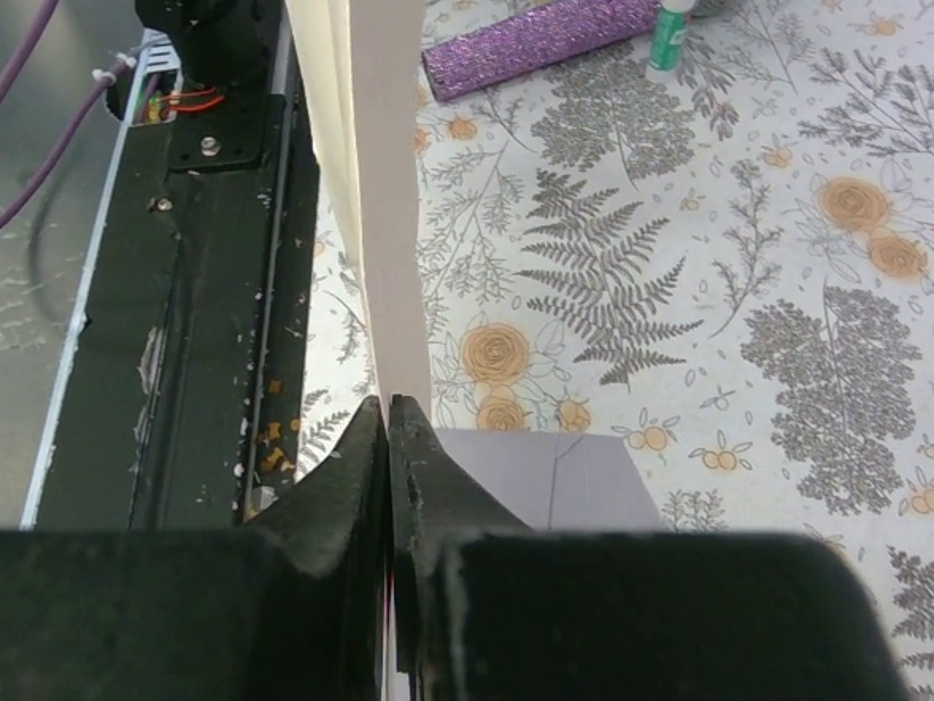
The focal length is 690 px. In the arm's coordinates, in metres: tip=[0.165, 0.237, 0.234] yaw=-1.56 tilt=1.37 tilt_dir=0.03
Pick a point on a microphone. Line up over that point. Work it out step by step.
Microphone: at (599, 16)
Where the gripper would land: (458, 576)
Error right in the image ≈ 0.117 m
Error up in the image ≈ 0.356 m
Image right, in the arm's axes = (cos(yaw), sin(yaw)) = (cos(-1.56), sin(-1.56)) = (0.011, -1.000)
Image up, in the arm's axes = (-sin(yaw), cos(yaw)) = (1.000, 0.011)
Move = error right × image right + error up × image up = 0.117 × (0.011, -1.000) + 0.356 × (1.000, 0.011) = (0.357, -0.113) m
New position = tip + move = (0.165, 0.237) + (0.357, -0.113) = (0.522, 0.124) m
Length of the move = √(0.357² + (-0.113)²) = 0.374 m
Lined up to begin with (within 0.02 m)? 0.374 ≥ 0.02, so no
